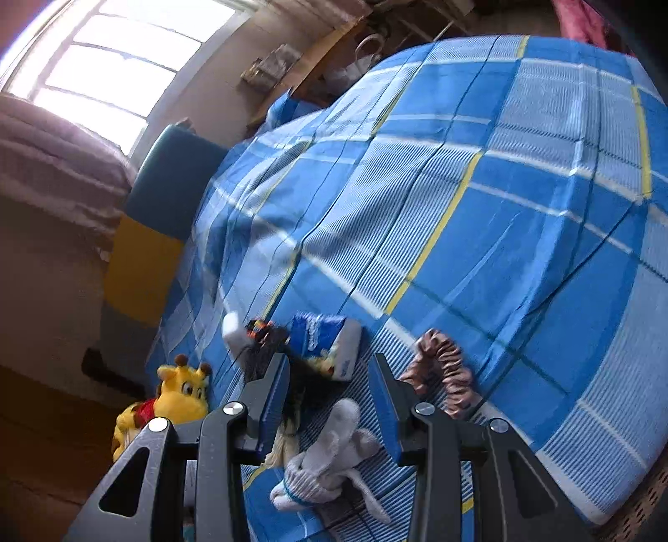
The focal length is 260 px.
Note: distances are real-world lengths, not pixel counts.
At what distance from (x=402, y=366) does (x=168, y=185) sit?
93.4 centimetres

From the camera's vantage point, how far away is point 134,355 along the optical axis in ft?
2.898

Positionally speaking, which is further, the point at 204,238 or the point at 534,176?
the point at 204,238

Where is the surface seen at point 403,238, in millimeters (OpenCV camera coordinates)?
(65, -46, 212)

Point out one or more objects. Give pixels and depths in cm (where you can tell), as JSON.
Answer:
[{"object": "white glove", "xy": [330, 462], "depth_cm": 15.4}, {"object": "yellow plush giraffe", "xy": [175, 396], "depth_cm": 34.4}, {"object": "white sponge block", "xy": [233, 329], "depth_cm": 22.9}, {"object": "blue tissue pack", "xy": [325, 346], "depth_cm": 20.7}, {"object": "pink-brown scrunchie", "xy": [442, 375]}]

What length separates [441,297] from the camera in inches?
6.76

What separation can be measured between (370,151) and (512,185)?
0.182 metres

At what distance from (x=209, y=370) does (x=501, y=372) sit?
46.0cm

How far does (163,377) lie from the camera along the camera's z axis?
1.176 ft

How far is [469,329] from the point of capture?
0.488 ft

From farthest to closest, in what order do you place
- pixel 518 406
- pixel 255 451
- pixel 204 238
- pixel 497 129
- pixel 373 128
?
pixel 204 238
pixel 373 128
pixel 497 129
pixel 518 406
pixel 255 451

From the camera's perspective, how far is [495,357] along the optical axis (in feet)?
0.418

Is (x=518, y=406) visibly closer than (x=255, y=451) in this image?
No

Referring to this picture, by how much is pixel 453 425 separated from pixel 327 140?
408 mm

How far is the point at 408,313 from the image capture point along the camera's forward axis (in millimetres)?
189

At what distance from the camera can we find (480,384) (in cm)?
12.9

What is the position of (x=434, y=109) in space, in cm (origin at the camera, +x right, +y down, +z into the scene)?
(11.9, -20.4, 21.6)

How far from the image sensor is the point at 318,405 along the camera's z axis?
228mm
